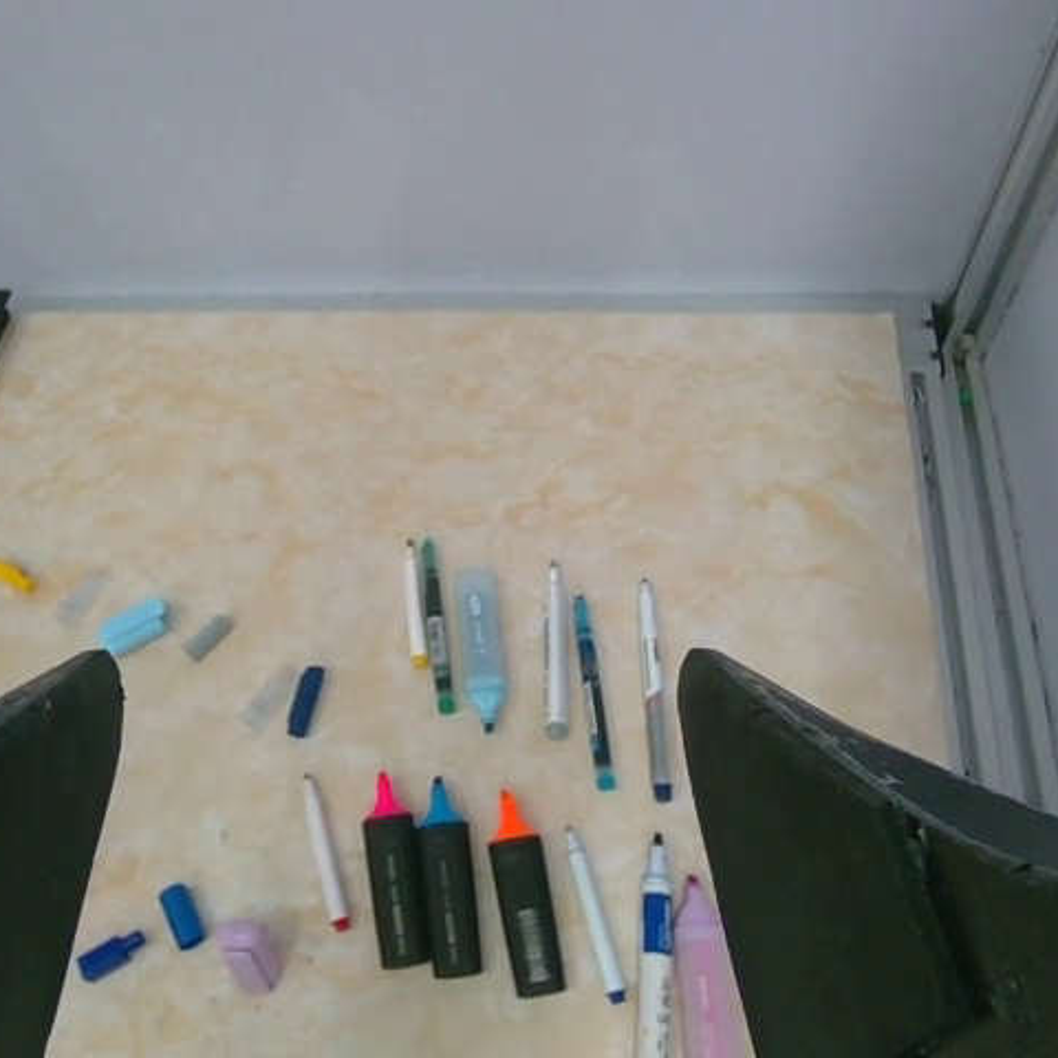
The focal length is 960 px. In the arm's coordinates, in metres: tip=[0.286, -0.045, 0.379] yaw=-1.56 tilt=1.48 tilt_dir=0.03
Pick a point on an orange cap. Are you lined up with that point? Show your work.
Orange cap: at (514, 827)
Where the gripper would land if lowered straight down: (533, 1022)
Offset right in the picture ~ -0.003 m
Offset up in the picture ~ 0.090 m
Picture right, in the arm's axes = (cos(yaw), sin(yaw)) = (cos(-1.56), sin(-1.56)) = (0.011, -1.000)
Picture up, in the arm's axes = (-sin(yaw), cos(yaw)) = (1.000, 0.011)
Move = offset right * picture right + offset up * picture up = -0.003 * (0.011, -1.000) + 0.090 * (1.000, 0.011) = (0.090, 0.004) m
Goal = tip + move = (0.286, -0.045) + (0.090, 0.004) = (0.376, -0.041) m
Length of the move = sqrt(0.090**2 + 0.004**2) = 0.090 m
Lined up (within 0.02 m)? 0.090 >= 0.02, so no
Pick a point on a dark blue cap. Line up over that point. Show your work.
Dark blue cap: at (106, 957)
Where the gripper would land if lowered straight down: (533, 1022)
Offset right in the picture ~ -0.216 m
Offset up in the picture ~ 0.032 m
Picture right, in the arm's axes = (cos(yaw), sin(yaw)) = (cos(-1.56), sin(-1.56)) = (0.011, -1.000)
Picture up, in the arm's axes = (-sin(yaw), cos(yaw)) = (1.000, 0.011)
Move = offset right * picture right + offset up * picture up = -0.216 * (0.011, -1.000) + 0.032 * (1.000, 0.011) = (0.030, 0.216) m
Goal = tip + move = (0.286, -0.045) + (0.030, 0.216) = (0.316, 0.171) m
Length of the move = sqrt(0.030**2 + 0.216**2) = 0.218 m
Lined up to begin with (within 0.02 m)? 0.218 >= 0.02, so no
